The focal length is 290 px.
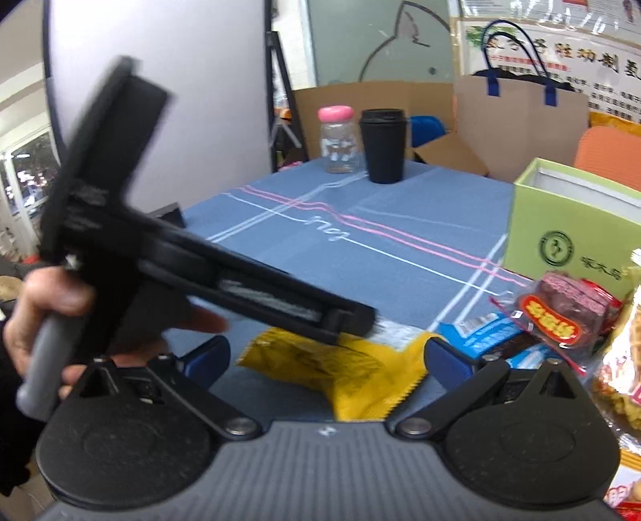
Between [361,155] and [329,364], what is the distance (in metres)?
0.584

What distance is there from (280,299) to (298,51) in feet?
6.183

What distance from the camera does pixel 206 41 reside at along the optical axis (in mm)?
551

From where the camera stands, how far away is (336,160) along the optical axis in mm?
569

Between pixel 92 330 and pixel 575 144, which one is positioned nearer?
pixel 92 330

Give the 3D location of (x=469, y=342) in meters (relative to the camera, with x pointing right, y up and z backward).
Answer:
(0.093, -0.050, -0.182)

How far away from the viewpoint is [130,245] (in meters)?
0.099

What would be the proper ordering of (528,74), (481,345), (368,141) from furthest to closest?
(528,74) → (368,141) → (481,345)

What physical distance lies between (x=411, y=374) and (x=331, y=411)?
0.056 m

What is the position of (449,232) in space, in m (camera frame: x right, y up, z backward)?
(0.146, 0.044, -0.346)

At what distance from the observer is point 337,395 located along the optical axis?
0.523 feet

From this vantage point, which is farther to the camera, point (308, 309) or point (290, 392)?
point (290, 392)

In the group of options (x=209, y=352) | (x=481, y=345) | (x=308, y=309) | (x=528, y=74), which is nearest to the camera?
(x=209, y=352)

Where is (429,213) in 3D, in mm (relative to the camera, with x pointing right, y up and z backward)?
(137, 76, -394)

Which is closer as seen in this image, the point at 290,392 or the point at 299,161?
the point at 290,392

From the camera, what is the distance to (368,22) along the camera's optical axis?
1.068 metres

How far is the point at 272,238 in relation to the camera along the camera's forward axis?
38.1 centimetres

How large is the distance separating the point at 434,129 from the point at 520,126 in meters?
0.274

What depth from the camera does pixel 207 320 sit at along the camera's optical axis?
163 mm

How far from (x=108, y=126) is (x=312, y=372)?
165 mm

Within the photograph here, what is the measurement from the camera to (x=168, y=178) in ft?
2.228

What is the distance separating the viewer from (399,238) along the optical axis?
346 millimetres

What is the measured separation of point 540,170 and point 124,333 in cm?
46.2
